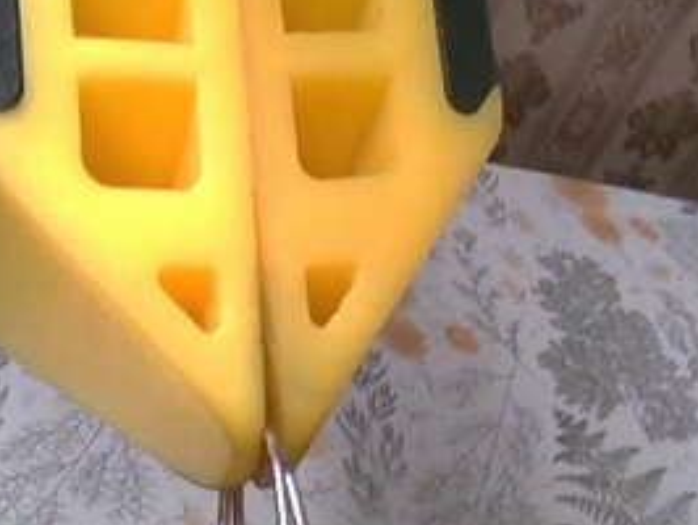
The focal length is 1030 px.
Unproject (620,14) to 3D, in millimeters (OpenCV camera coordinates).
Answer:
(200, -184, 770)

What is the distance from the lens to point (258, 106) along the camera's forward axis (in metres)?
0.090

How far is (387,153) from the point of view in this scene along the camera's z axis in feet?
0.317

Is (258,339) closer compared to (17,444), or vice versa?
(258,339)

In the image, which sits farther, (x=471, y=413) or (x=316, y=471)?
(x=471, y=413)

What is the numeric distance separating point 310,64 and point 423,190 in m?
0.015

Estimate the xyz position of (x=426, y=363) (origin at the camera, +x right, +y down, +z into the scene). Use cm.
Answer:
(4.3, 5.7, 58.9)

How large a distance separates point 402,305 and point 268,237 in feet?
1.737

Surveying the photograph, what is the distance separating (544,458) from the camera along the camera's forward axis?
568mm

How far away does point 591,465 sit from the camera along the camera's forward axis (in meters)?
0.575

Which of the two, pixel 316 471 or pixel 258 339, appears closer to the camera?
pixel 258 339

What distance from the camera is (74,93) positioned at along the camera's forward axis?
0.084 m

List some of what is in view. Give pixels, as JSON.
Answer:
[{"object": "keyring", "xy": [287, 494]}]

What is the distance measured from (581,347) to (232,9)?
1.901ft

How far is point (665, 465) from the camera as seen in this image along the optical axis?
594 millimetres

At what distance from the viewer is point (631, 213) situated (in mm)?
770

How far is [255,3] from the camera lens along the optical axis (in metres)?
0.092

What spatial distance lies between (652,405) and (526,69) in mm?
290
